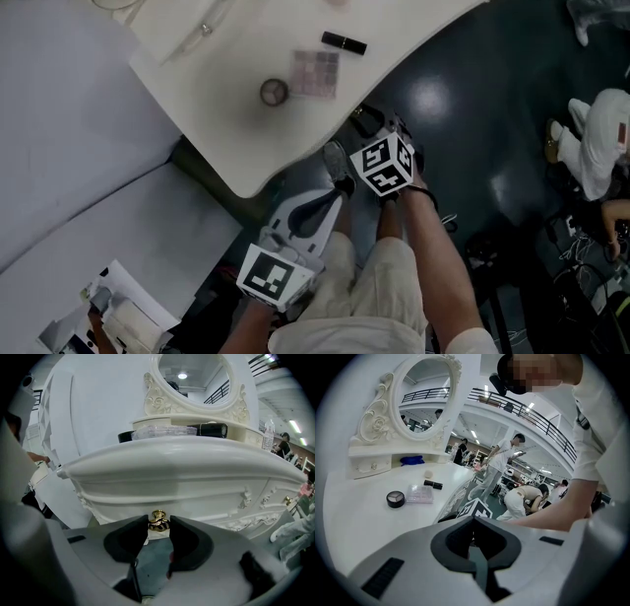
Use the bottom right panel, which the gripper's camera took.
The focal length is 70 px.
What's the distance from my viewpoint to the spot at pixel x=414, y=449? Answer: The depth of the spot at pixel x=414, y=449 is 35.3 centimeters.
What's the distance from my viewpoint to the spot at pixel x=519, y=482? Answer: The depth of the spot at pixel x=519, y=482 is 266.8 centimeters.
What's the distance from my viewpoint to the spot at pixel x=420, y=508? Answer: The depth of the spot at pixel x=420, y=508 is 17.1 centimeters.
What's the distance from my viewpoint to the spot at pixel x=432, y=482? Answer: The depth of the spot at pixel x=432, y=482 is 27.3 centimeters.
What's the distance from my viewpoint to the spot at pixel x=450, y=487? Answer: The depth of the spot at pixel x=450, y=487 is 34.4 centimeters.
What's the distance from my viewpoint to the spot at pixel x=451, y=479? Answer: The depth of the spot at pixel x=451, y=479 is 41.9 centimeters.
